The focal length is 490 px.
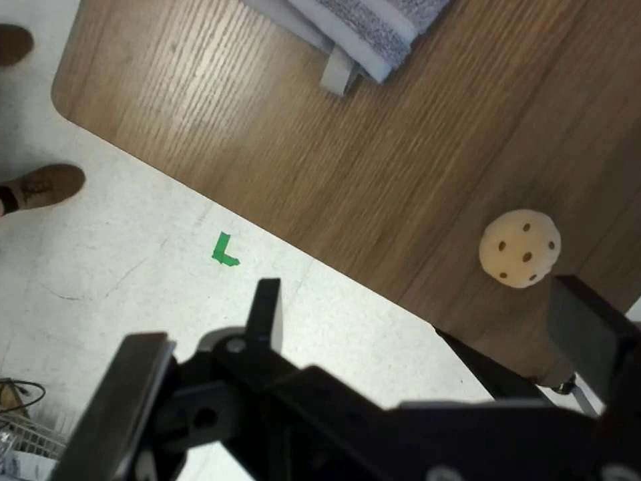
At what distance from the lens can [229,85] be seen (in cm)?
34.5

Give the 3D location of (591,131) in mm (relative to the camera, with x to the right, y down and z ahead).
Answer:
(180, -73, 321)

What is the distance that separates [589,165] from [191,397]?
0.315 meters

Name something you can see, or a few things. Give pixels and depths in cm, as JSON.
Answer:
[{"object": "desk", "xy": [321, 173], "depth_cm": 35.5}]

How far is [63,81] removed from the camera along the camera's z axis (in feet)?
1.184

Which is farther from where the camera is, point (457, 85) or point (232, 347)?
point (457, 85)

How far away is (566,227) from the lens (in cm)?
34.1

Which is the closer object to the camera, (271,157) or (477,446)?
(477,446)

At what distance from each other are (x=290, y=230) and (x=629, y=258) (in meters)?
0.245

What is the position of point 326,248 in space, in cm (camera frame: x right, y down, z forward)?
(0.4, 0.6, 37.3)

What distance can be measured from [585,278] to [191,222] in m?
0.925

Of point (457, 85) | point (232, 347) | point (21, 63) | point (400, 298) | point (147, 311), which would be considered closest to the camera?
point (232, 347)

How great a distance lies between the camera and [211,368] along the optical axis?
0.111 meters

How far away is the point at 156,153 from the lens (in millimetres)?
368

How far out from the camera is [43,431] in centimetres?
133.4

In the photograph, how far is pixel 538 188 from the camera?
33.6cm

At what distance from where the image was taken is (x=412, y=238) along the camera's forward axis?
0.361 meters

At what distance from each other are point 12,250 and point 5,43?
0.482 m
